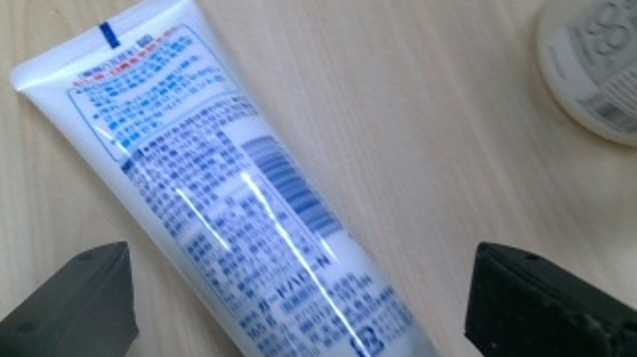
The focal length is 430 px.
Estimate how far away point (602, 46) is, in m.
0.125
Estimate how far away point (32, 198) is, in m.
0.134
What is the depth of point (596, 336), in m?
0.061
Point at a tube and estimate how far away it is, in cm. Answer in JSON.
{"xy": [258, 240], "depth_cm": 10.2}
